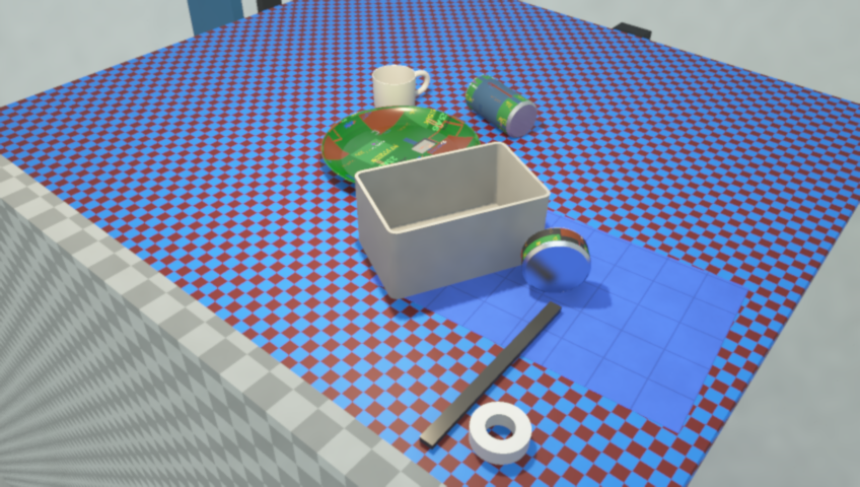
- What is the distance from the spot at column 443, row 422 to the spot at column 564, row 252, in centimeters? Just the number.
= 25.8
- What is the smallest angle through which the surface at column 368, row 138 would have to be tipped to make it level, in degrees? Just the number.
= 0
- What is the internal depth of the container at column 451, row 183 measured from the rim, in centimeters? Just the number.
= 10.1
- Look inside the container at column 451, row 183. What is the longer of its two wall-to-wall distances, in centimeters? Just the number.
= 21.0
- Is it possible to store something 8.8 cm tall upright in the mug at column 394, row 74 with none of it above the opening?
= No.
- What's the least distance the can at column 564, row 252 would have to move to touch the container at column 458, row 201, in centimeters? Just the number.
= 1.8
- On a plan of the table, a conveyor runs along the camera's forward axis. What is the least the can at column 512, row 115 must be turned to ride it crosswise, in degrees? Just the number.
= 56
